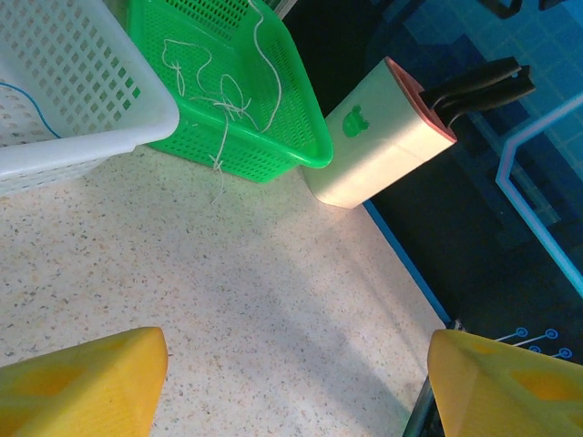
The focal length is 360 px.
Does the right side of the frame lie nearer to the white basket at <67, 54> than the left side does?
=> no
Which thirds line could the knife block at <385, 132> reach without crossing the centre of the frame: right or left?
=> right
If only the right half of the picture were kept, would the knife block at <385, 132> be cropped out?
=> no
